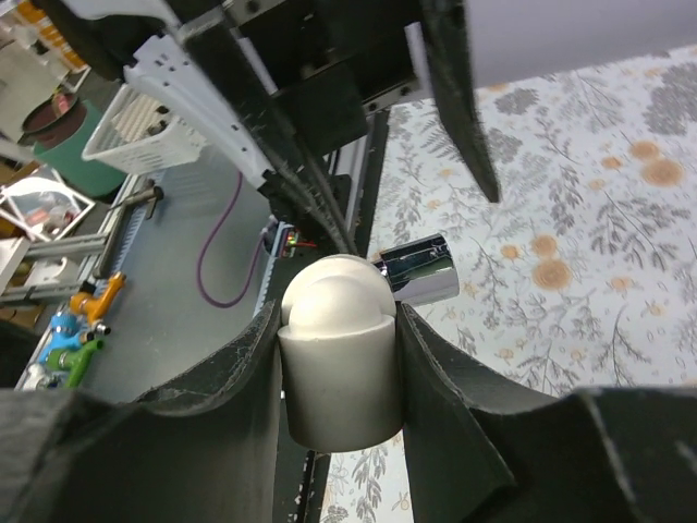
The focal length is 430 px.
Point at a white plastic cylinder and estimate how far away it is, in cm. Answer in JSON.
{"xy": [342, 387], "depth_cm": 10.6}
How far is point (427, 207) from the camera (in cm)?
60.2
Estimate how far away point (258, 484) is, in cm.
8.7
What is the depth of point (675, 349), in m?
0.402
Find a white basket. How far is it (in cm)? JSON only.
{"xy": [132, 157], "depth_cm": 87.9}
